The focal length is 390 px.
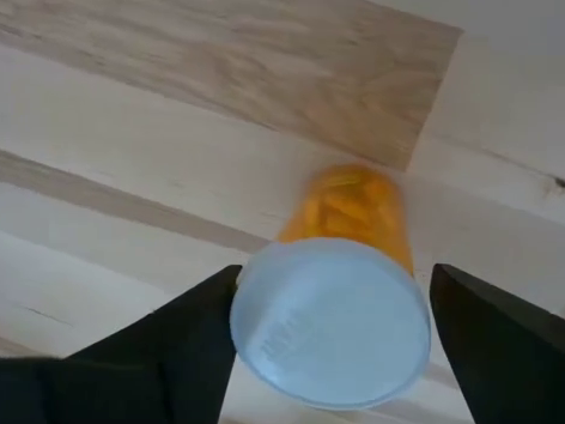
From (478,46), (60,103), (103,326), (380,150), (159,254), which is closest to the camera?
(478,46)

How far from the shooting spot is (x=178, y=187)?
0.159 meters

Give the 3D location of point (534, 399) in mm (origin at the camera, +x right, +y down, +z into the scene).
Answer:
(43, 32, 63)

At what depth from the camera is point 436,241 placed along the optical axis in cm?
14.1

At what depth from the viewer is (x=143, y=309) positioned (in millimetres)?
194

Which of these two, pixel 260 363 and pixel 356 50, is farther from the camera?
pixel 356 50

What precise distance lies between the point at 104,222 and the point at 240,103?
0.086 metres

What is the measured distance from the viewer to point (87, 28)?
0.459 ft

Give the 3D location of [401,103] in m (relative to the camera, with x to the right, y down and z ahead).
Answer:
(0.039, -0.035, 0.124)

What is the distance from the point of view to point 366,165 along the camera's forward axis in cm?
13.6

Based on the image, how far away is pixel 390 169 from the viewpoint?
0.441 ft

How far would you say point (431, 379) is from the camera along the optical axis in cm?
16.9

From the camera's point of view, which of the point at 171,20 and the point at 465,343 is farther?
the point at 171,20

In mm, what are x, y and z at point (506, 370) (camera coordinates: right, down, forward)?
(42, 30, 69)

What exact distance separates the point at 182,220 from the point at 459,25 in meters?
0.123

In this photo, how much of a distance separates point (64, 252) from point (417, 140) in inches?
6.60

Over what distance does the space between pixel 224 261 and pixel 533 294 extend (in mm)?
123

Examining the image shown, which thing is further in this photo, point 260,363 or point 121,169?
point 121,169

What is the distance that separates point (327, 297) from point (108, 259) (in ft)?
0.442

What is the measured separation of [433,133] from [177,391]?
10.7cm

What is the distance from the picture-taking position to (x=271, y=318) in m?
0.090

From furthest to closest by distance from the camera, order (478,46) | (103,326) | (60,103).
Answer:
(103,326) > (60,103) > (478,46)

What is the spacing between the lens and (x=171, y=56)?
13.7 cm
